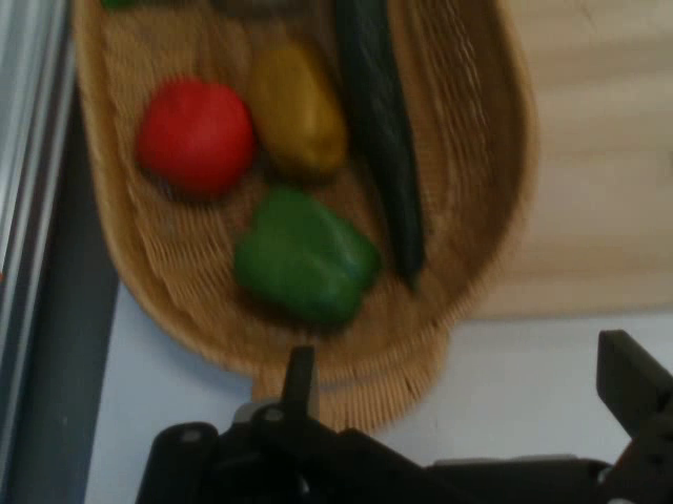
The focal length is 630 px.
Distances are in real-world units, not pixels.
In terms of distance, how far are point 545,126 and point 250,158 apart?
0.628 ft

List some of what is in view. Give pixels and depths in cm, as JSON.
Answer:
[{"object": "long cucumber", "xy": [384, 135], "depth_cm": 38.5}, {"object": "green pepper", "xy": [305, 263], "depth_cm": 37.4}, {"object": "red vegetable", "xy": [196, 133], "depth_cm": 39.5}, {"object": "basket", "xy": [210, 335], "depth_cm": 40.3}]

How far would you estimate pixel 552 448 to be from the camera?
38.0 cm

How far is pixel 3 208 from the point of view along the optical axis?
46.8cm

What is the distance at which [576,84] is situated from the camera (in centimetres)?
40.7

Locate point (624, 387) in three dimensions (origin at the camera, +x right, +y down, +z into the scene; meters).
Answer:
(0.071, 0.034, 0.158)

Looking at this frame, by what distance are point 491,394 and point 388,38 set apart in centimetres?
22.5

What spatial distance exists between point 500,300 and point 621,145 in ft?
0.40

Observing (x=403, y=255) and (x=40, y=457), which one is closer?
(x=403, y=255)

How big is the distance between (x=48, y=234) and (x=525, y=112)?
34.9 cm

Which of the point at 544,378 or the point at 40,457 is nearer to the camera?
the point at 544,378

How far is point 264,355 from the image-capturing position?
1.290 feet

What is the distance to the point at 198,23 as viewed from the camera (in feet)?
1.51

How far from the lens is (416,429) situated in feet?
1.30

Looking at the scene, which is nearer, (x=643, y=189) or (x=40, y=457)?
(x=643, y=189)

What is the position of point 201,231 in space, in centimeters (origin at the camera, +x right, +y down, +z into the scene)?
(-9.2, -1.3, 43.2)

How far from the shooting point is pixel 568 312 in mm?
389

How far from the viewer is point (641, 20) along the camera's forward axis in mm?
405
